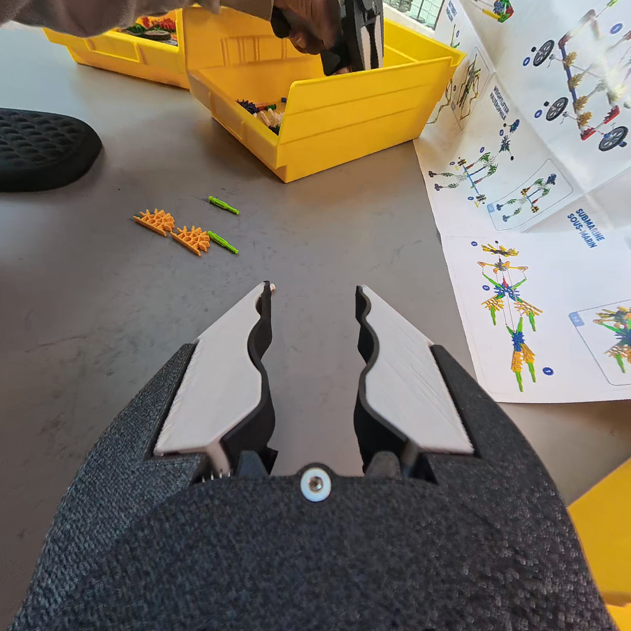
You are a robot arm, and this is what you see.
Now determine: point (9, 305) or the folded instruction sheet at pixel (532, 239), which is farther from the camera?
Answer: the folded instruction sheet at pixel (532, 239)
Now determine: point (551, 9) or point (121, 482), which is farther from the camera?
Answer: point (551, 9)
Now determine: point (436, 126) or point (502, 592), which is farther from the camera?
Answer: point (436, 126)
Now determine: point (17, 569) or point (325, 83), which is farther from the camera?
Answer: point (325, 83)
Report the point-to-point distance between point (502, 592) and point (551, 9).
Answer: roughly 0.441 m
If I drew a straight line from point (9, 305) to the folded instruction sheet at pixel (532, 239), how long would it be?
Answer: roughly 0.478 m
